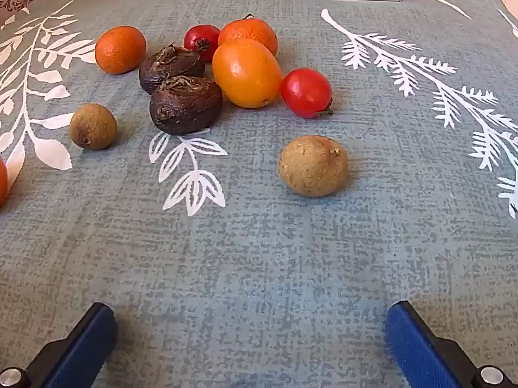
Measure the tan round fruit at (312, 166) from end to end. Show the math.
Real size ≈ 2.8 cm
Edge pixels: (278, 166), (347, 166)
Apparent size = 347 − 278 = 69 px
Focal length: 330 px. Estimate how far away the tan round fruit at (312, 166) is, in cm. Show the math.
Distance from the camera = focal length × real size ÷ apparent size = 330 × 2.8 ÷ 69 = 13.4 cm
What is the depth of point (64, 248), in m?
0.130
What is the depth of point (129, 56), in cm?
20.6
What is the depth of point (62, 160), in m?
0.168
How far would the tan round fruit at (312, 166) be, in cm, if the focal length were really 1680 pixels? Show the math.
Distance from the camera = focal length × real size ÷ apparent size = 1680 × 2.8 ÷ 69 = 68.2 cm
